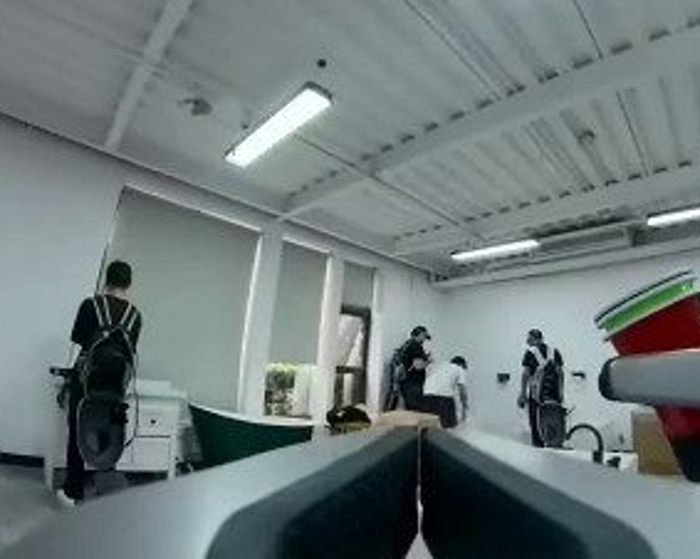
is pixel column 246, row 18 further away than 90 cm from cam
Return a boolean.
true

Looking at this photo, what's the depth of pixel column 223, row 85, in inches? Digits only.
93.6

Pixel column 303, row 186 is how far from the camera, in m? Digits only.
3.855

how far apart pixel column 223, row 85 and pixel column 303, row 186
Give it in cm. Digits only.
157.0

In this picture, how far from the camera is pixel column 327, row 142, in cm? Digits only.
298.1

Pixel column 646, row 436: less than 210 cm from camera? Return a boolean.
false

